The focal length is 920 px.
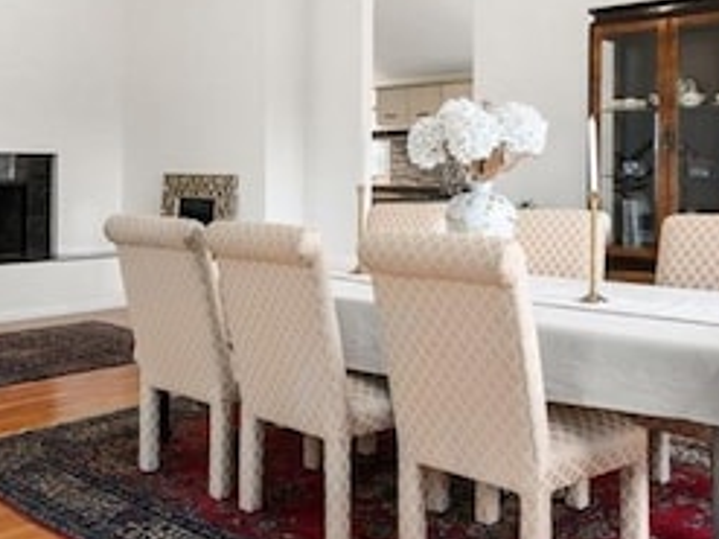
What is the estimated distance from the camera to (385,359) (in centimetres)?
255

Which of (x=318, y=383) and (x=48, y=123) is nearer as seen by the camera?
(x=318, y=383)

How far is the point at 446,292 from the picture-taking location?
2.29 meters

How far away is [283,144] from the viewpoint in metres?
6.33

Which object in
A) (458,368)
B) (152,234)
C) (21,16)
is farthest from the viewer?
(21,16)

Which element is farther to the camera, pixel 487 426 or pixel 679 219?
pixel 679 219

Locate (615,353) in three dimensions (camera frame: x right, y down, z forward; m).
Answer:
(0.60, 0.19, 2.34)

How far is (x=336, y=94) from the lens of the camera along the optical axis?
631 cm

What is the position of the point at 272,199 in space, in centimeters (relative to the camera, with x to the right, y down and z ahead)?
(-61, -49, 627)

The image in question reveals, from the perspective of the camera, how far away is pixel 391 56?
367 inches

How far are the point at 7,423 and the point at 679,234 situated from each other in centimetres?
280

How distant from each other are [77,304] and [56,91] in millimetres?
1646

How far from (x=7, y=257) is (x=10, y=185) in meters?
0.54

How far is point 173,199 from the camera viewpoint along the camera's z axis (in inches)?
271

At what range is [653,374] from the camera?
7.52 ft

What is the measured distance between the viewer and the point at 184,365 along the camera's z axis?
124 inches

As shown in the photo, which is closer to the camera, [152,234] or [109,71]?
[152,234]

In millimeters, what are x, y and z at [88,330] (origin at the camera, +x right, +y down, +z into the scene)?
(-1792, 394, 5963)

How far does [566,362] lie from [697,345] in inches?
12.7

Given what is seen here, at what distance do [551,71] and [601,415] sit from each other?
292 cm

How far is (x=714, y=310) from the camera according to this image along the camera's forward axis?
2.68 metres

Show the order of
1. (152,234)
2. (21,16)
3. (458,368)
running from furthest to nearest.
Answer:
(21,16)
(152,234)
(458,368)

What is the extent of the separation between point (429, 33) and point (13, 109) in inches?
157
